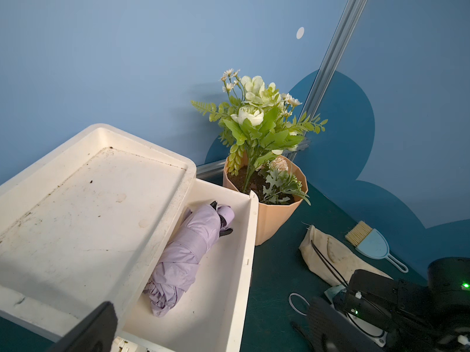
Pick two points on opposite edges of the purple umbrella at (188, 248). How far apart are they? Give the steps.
Real span ~ 15.8 cm
Edge pixels: (150, 299), (221, 205)
Span in pixels = sqrt((221 - 150)**2 + (299 - 205)**2) = 118 px
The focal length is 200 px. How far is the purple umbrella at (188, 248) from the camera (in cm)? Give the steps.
Distance = focal length * real span / span in pixels = 200 * 15.8 / 118 = 26.8 cm
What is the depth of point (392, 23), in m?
0.490
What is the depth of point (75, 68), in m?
0.352
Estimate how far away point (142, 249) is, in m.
0.236
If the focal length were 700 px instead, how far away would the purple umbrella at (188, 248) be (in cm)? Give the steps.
Distance = focal length * real span / span in pixels = 700 * 15.8 / 118 = 93.7 cm
